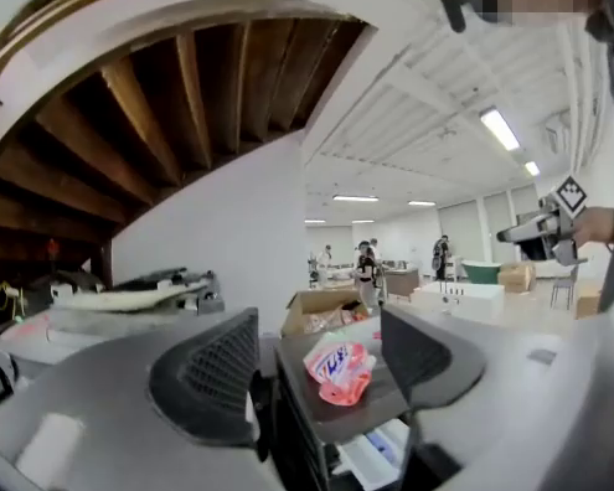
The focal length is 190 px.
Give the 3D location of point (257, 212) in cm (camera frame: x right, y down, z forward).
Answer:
(-44.0, -28.4, 160.7)

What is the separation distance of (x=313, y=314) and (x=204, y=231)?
1.074m

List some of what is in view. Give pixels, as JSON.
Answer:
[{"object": "drawer", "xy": [377, 453]}]

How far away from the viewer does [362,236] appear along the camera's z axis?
7.080 meters

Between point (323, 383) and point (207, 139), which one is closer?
point (323, 383)

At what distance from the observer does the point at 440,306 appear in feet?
8.810

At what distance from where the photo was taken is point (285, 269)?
1714mm

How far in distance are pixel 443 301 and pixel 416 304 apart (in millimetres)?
645

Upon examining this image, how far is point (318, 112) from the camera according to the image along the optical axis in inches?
54.98

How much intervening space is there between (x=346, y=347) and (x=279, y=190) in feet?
4.864

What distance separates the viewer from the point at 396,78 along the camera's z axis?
96.1 centimetres

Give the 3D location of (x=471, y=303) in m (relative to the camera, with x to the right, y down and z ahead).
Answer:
(2.380, 0.929, 2.177)

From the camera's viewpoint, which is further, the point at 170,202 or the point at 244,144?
the point at 244,144

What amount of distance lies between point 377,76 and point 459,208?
19.717 ft

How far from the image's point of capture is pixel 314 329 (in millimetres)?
1103

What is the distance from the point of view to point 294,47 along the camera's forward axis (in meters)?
0.732

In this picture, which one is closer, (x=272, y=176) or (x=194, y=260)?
(x=194, y=260)

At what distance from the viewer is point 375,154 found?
249.8 cm
